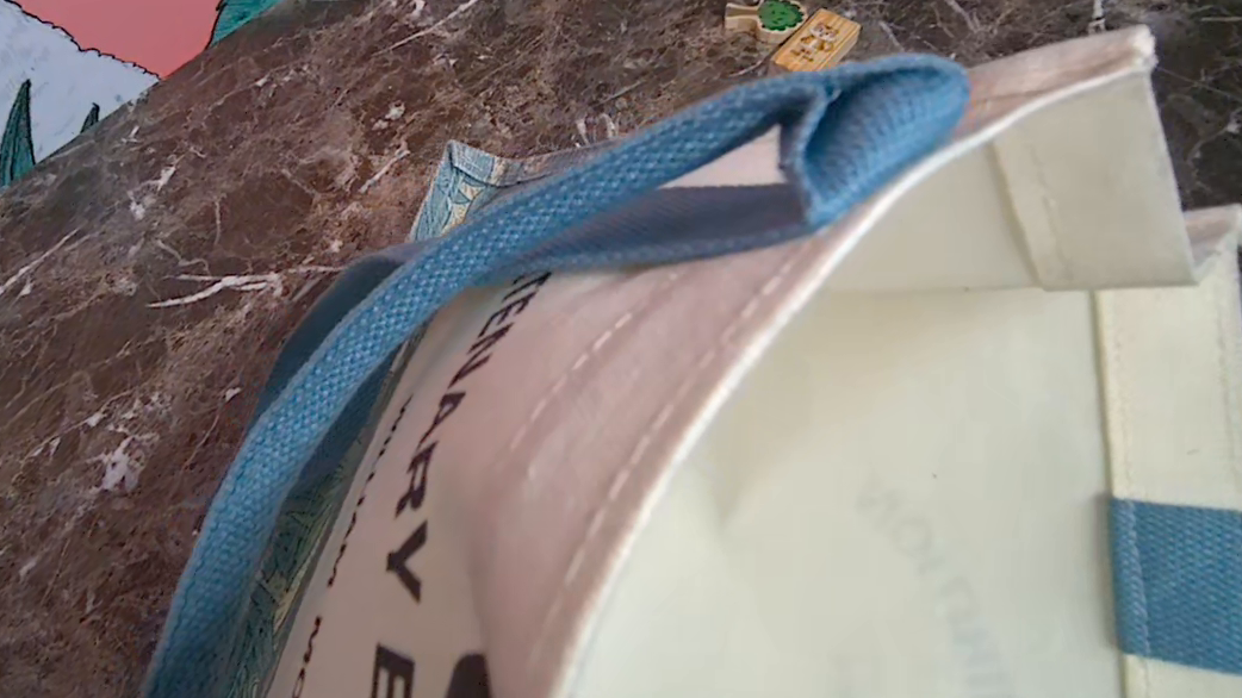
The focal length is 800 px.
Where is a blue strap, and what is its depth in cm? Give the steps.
Position in the image: (1212, 572)
Opposite edges: (1203, 667), (1219, 510)
Size in pixels = √((1219 - 1203)² + (667 - 510)²) = 158 px
True size ≈ 3.6 cm
Depth = focal length · true size / size in pixels = 800 · 3.6 / 158 = 18.2 cm
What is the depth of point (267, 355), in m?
0.448
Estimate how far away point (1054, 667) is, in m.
0.196
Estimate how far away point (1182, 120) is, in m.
0.474
